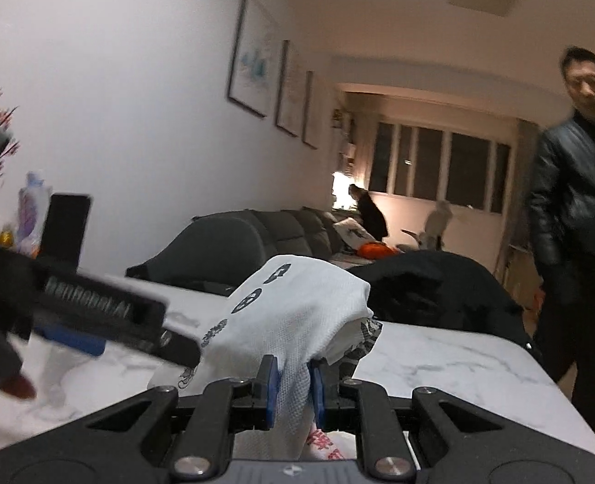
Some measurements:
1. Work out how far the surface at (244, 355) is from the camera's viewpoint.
about 141 mm
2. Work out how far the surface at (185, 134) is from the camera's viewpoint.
about 1443 mm
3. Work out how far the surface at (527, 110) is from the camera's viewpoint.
about 3203 mm
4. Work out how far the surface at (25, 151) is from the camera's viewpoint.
about 692 mm
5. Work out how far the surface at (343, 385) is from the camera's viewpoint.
about 97 mm
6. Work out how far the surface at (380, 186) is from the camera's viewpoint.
about 5192 mm
